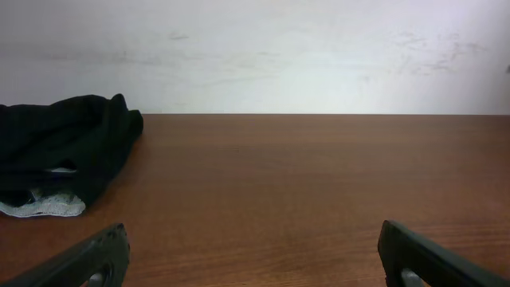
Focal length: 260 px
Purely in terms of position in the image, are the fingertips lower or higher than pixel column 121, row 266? The fingertips are higher in the image.
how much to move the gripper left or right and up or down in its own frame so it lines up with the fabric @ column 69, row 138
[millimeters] You'd move 254 millimeters left and 75 millimeters down.
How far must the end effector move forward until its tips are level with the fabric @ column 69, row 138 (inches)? Roughly 9.7 inches.
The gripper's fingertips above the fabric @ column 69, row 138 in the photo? No.
